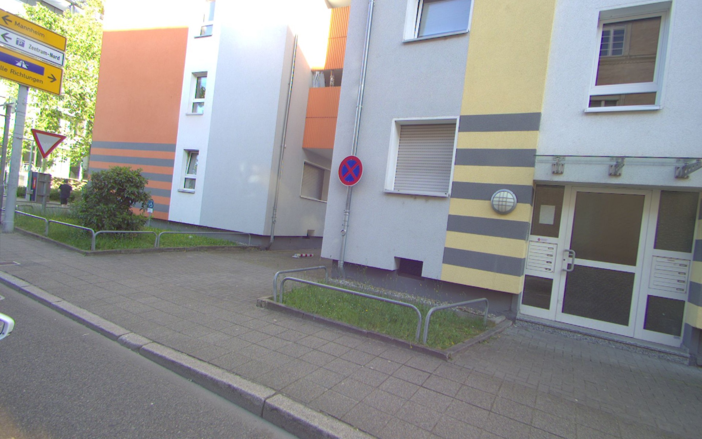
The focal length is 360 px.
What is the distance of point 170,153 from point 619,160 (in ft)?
45.9

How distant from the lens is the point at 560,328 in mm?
5470

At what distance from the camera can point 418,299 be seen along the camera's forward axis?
650cm

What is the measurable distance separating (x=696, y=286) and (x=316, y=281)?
6.10m

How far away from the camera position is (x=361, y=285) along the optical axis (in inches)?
281

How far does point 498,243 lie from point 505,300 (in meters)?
0.93

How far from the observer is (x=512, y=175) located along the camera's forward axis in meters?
5.83

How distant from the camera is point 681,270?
5.07 meters

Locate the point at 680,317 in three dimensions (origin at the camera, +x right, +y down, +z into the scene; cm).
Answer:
(467, 121, 514)

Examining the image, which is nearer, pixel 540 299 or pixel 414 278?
pixel 540 299

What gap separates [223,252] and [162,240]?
162cm

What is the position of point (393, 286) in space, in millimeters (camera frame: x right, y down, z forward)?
(779, 1050, 6938)

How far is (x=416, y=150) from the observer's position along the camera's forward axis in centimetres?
699

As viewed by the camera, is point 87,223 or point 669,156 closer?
point 669,156

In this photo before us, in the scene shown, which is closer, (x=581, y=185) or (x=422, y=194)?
(x=581, y=185)

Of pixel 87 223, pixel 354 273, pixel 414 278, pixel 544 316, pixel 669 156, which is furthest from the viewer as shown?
pixel 87 223

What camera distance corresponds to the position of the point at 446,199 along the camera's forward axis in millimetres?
6328

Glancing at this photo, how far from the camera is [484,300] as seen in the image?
20.0 feet

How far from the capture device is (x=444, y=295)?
249 inches

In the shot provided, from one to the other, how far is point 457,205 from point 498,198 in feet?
2.24

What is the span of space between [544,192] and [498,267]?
4.69 feet

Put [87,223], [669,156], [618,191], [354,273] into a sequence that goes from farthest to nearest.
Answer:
1. [87,223]
2. [354,273]
3. [618,191]
4. [669,156]

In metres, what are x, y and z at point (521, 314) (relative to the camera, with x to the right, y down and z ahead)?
(2.82, 1.36, 6.03)
